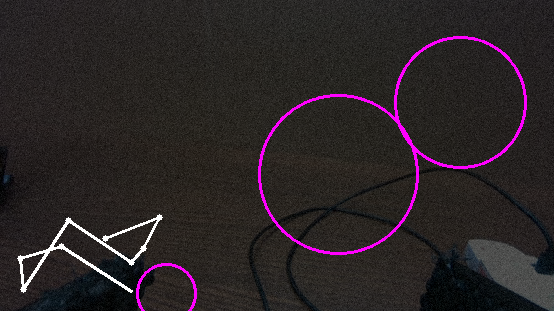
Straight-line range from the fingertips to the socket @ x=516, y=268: 292 millimeters.
